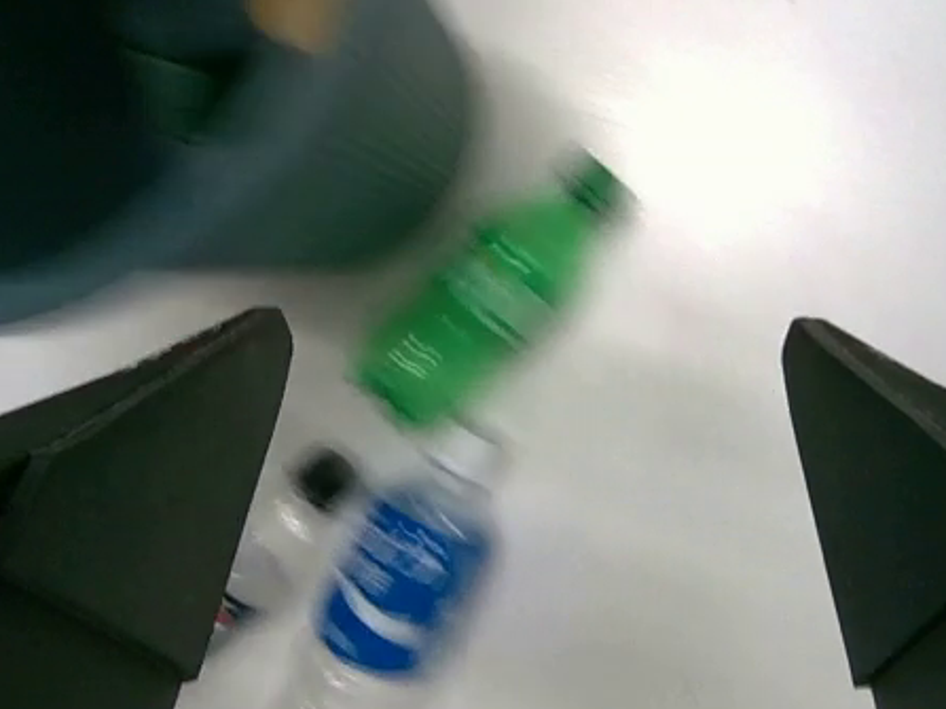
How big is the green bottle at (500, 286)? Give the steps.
Physical size ≈ 15.9 cm
Opposite edges: (387, 405), (610, 173)
Size in pixels = √((610 - 387)² + (405 - 173)²) = 322 px
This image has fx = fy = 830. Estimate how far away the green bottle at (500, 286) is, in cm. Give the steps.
Distance = focal length · physical size / size in pixels = 830 · 15.9 / 322 = 41.0 cm
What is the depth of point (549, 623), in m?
0.419
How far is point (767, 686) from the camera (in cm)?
40.0
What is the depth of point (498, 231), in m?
0.390
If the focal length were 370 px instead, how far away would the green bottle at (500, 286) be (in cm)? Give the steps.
Distance = focal length · physical size / size in pixels = 370 · 15.9 / 322 = 18.3 cm
